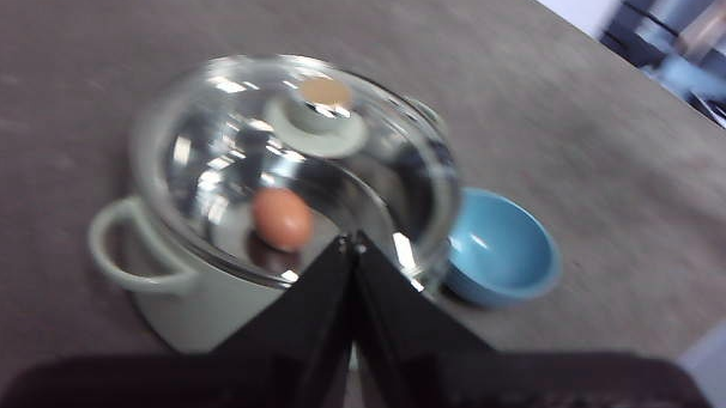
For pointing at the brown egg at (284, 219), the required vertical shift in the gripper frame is down.
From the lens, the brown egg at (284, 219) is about 441 millimetres away.
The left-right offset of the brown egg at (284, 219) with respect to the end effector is 54 millimetres left.
